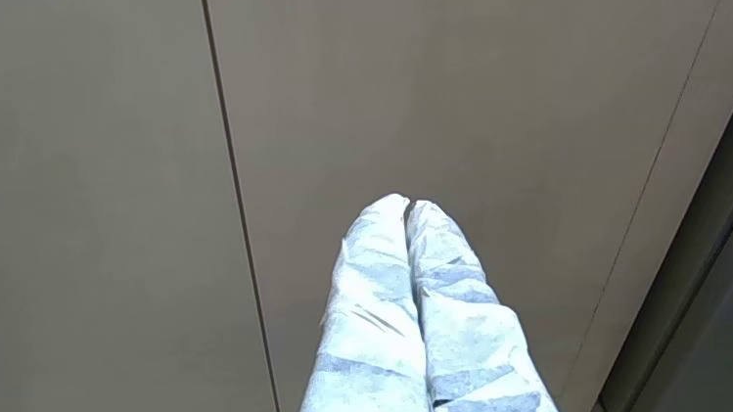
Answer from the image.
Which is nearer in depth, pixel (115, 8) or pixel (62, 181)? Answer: pixel (115, 8)
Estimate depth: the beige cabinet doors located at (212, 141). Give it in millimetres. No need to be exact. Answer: 685 mm
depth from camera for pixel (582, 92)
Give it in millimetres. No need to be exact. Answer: 680 mm
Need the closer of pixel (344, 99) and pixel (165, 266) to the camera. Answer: pixel (344, 99)
